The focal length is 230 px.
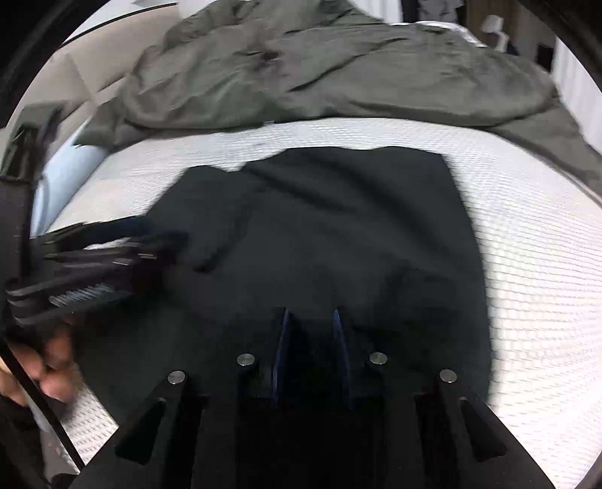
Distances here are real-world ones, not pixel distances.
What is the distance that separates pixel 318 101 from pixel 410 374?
1.261 ft

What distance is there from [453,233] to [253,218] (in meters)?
0.15

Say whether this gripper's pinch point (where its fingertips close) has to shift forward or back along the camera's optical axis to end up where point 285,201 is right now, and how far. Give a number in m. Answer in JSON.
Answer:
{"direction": "forward", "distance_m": 0.032}

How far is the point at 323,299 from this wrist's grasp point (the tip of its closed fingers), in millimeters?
20

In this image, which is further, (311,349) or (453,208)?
(453,208)

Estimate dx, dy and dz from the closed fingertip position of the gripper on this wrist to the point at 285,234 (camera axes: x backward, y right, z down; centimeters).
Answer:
(-1.5, -1.6, -5.1)

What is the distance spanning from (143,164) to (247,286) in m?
0.37

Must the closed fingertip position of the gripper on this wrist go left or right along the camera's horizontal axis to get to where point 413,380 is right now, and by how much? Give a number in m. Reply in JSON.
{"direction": "right", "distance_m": 0.031}

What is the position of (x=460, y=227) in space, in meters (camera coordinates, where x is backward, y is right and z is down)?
(-0.153, 0.120, -0.024)

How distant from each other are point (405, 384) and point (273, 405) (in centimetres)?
4.0

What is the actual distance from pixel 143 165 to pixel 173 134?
0.11m

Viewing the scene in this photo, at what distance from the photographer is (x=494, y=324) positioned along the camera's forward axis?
116 millimetres

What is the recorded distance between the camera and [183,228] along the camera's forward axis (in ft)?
0.51

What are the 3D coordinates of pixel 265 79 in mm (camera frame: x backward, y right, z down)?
(-312, -74, -309)

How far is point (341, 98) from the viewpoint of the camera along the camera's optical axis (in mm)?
308

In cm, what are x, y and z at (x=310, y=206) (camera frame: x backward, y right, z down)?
(-15.4, 0.2, -3.4)

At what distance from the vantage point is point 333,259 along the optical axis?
0.13m

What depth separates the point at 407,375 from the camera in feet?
0.20

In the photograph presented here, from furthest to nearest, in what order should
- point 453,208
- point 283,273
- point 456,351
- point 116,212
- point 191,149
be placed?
point 191,149, point 116,212, point 453,208, point 283,273, point 456,351

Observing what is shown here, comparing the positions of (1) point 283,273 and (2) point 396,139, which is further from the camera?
(2) point 396,139

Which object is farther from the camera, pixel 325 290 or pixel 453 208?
pixel 453 208

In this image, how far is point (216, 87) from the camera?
0.32 m

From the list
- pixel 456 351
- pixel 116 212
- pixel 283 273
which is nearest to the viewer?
pixel 456 351

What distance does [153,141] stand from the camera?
386 millimetres

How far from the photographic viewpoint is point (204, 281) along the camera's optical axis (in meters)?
0.13

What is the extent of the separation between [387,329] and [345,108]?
34.2 cm

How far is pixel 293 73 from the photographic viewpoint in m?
0.31
